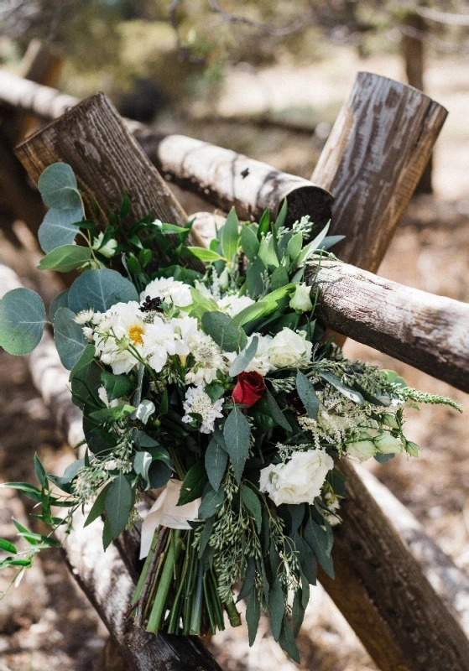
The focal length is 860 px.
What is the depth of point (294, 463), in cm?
84.3
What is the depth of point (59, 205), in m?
0.96
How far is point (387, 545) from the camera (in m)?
1.14
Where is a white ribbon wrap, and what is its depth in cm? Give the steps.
Pixel: (167, 514)
Edges: (140, 558), (181, 482)
Apparent span = √((181 - 140)² + (558 - 482)²) = 86 px
True span ≈ 9.2 cm
Distance = focal length · true span / apparent span = 860 · 9.2 / 86 = 92.0 cm
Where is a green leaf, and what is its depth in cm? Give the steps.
Pixel: (237, 440)
Edges: (236, 405), (238, 482)
Apparent span = √((238 - 236)² + (482 - 405)²) = 77 px
True span ≈ 7.4 cm
Distance = focal length · true span / apparent span = 860 · 7.4 / 77 = 82.6 cm
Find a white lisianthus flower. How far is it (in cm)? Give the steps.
Pixel: (297, 477)
Edges: (261, 491), (333, 460)
Apparent span = √((333 - 261)² + (491 - 460)²) = 78 px
True span ≈ 7.7 cm
Distance = focal length · true span / apparent span = 860 · 7.7 / 78 = 84.9 cm
